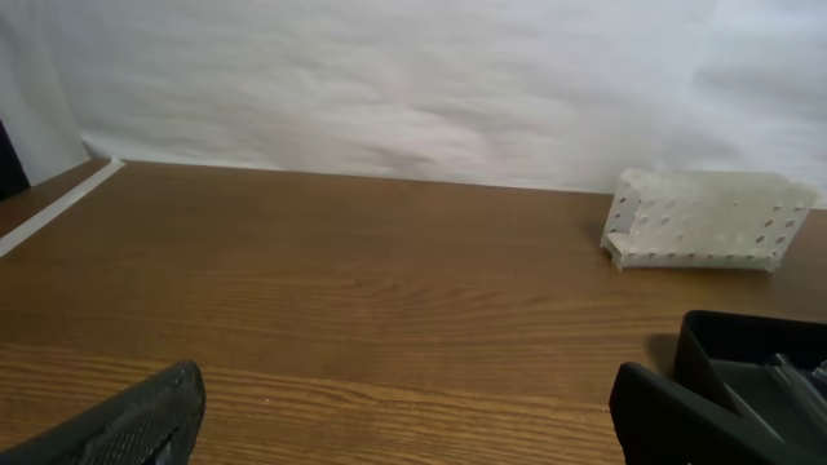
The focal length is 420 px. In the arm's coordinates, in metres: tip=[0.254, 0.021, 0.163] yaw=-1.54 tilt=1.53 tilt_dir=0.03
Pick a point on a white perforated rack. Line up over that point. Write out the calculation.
White perforated rack: pixel (693, 218)
Where the gripper would land: below the picture
Error right in the picture ≈ 0.278 m
Error up in the picture ≈ 0.327 m
Picture right, in the arm's axes = (cos(yaw), sin(yaw)) = (cos(-1.54), sin(-1.54)) = (0.031, -1.000)
Picture up, in the arm's axes = (-sin(yaw), cos(yaw)) = (1.000, 0.031)
Move = error right × picture right + error up × picture up = 0.278 × (0.031, -1.000) + 0.327 × (1.000, 0.031) = (0.336, -0.268) m
New position = tip + move = (0.254, 0.021) + (0.336, -0.268) = (0.590, -0.247) m
Length of the move = √(0.336² + (-0.268)²) = 0.430 m
Lined up to begin with (within 0.02 m)? 0.430 ≥ 0.02, so no
